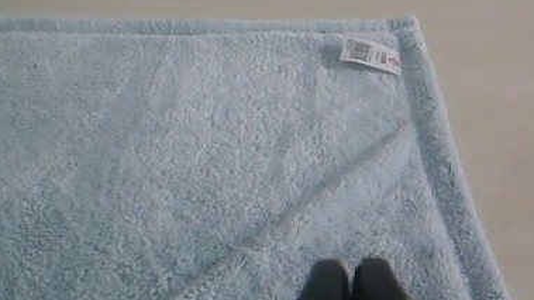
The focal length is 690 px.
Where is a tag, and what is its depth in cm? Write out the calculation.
Position in the image: (369, 54)
Endpoints: (343, 48), (400, 62)
Apparent span = √((400 - 343)² + (62 - 48)²) = 59 px
Actual span ≈ 4.5 cm
Depth = focal length · actual span / apparent span = 690 · 4.5 / 59 = 52.6 cm
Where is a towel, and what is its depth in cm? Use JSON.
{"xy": [147, 223], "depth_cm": 36.9}
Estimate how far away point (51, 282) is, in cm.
33.4
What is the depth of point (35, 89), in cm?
46.5
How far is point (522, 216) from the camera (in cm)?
39.0
